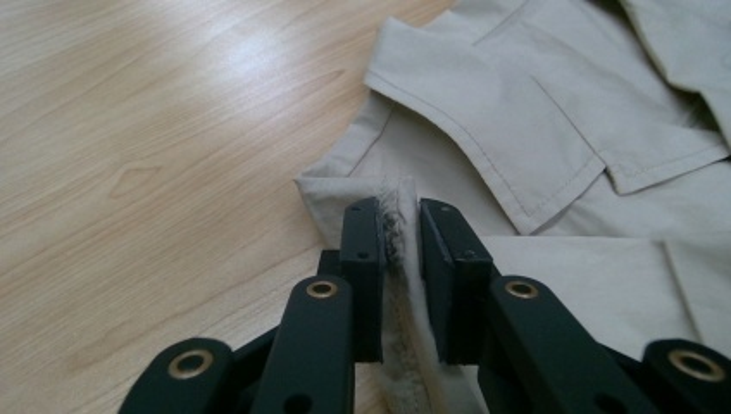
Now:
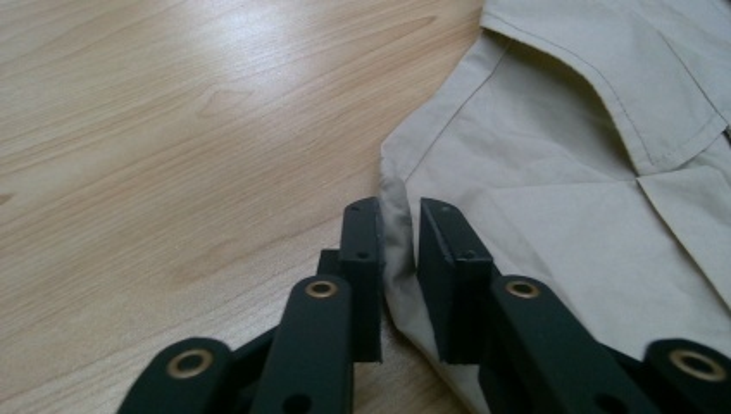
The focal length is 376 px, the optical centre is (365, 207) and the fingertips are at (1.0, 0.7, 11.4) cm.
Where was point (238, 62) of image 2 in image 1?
[151, 138]
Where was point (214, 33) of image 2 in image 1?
[132, 110]
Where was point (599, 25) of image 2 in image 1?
[468, 78]
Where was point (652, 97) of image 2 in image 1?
[522, 148]
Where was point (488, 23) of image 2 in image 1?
[369, 81]
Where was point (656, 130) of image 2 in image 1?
[526, 182]
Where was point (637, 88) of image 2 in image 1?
[504, 141]
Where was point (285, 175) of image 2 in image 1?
[183, 250]
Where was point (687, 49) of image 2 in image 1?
[564, 90]
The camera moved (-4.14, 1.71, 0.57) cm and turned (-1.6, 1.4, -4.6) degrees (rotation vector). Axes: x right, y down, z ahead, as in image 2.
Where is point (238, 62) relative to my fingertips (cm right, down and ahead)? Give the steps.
Same point in image 1: (151, 138)
Lens distortion: small
Corrected for the turn = (151, 138) rotated by (1.6, -1.4, 4.6) degrees = (144, 108)
Parallax in x = 144 - 238 = -94 px
Pixels from centre = 144 - 365 = -221 px
Depth = (focal length · move right - pixels from centre · move ahead) / parallax = (376 · (-4.14) - (-221) · 0.57) / (-94) = (-1556.64 - (-125.97)) / (-94) = -1430.67 / (-94) = 15.2 cm
Right of the camera = (x - centre x) · depth / focal length = (238 - 365) · 15.2 / 376 = -5.1 cm
Down from the camera = (y - centre y) · depth / focal length = (62 - 207) · 15.2 / 376 = -5.9 cm
From the fingertips = (right, down, depth) - fingertips = (-5.1, -5.9, 15.2) - (1.0, 0.7, 11.4) = (-6.1, -6.6, 3.8) cm
Would the fingertips close on that exact spot? no
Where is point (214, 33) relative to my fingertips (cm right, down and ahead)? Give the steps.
Same point in image 1: (132, 110)
Lens distortion: small
Corrected for the turn = (132, 110) rotated by (1.6, -1.4, 4.6) degrees = (126, 78)
Parallax in x = 126 - 214 = -88 px
Pixels from centre = 126 - 365 = -239 px
Depth = (focal length · move right - pixels from centre · move ahead) / parallax = (376 · (-4.14) - (-239) · 0.57) / (-88) = (-1556.64 - (-136.23)) / (-88) = -1420.41 / (-88) = 16.1 cm
Right of the camera = (x - centre x) · depth / focal length = (214 - 365) · 16.1 / 376 = -6.5 cm
Down from the camera = (y - centre y) · depth / focal length = (33 - 207) · 16.1 / 376 = -7.5 cm
From the fingertips = (right, down, depth) - fingertips = (-6.5, -7.5, 16.1) - (1.0, 0.7, 11.4) = (-7.5, -8.2, 4.7) cm
Would the fingertips close on that exact spot? no
